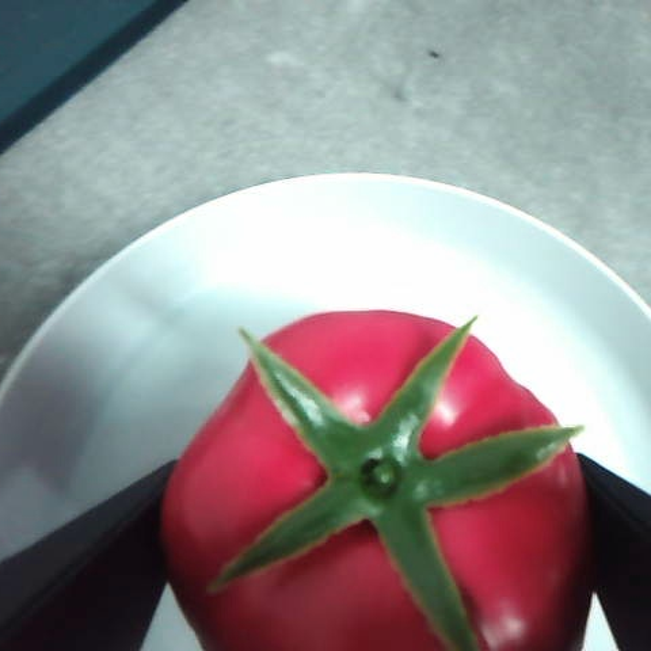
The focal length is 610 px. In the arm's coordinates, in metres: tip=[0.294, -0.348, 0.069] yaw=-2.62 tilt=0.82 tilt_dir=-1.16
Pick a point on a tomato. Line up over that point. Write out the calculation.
Tomato: pixel (356, 589)
Going straight down, the gripper lands at: (384, 474)
Error right in the picture ≈ -0.007 m
Error up in the picture ≈ -0.022 m
Picture right, in the arm's axes = (cos(yaw), sin(yaw)) = (cos(-2.62), sin(-2.62)) = (-0.867, -0.498)
Picture up, in the arm's axes = (-sin(yaw), cos(yaw)) = (0.498, -0.867)
Move = error right × picture right + error up × picture up = -0.007 × (-0.867, -0.498) + (-0.022) × (0.498, -0.867) = (-0.005, 0.023) m
New position = tip + move = (0.294, -0.348) + (-0.005, 0.023) = (0.289, -0.325) m
Length of the move = √((-0.005)² + 0.023²) = 0.024 m
Lined up to begin with (within 0.02 m)? 0.024 ≥ 0.02, so no
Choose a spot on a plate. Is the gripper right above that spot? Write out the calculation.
Plate: pixel (107, 392)
Going straight down, the gripper lands at: (384, 474)
Error right in the picture ≈ -0.066 m
Error up in the picture ≈ 0.026 m
Picture right, in the arm's axes = (cos(yaw), sin(yaw)) = (cos(-2.62), sin(-2.62)) = (-0.867, -0.498)
Picture up, in the arm's axes = (-sin(yaw), cos(yaw)) = (0.498, -0.867)
Move = error right × picture right + error up × picture up = -0.066 × (-0.867, -0.498) + 0.026 × (0.498, -0.867) = (0.070, 0.010) m
New position = tip + move = (0.294, -0.348) + (0.070, 0.010) = (0.364, -0.338) m
Length of the move = √(0.070² + 0.010²) = 0.071 m
Lined up (within 0.02 m)? 0.071 ≥ 0.02, so no
